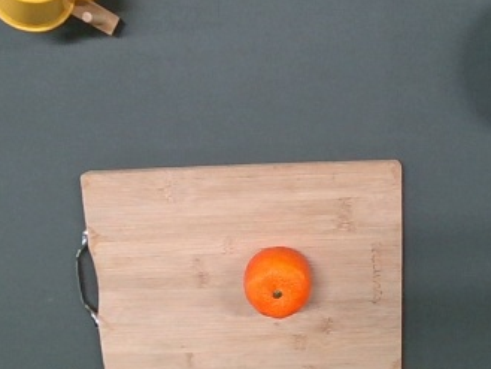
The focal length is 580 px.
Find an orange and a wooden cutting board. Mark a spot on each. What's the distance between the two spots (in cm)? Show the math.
Orange: pixel (276, 281), depth ≈ 55.7 cm
Wooden cutting board: pixel (173, 233), depth ≈ 60.8 cm
Gap in the image plane ≈ 11.7 cm
Depth gap = 60.8 - 55.7 = 5.1 cm
Straight-line distance = √(gap in the image plane² + depth gap²) = √(11.7² + 5.1²) = 12.8 cm
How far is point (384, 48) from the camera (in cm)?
57.5
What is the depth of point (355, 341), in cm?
62.7
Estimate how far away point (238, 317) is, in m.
0.626
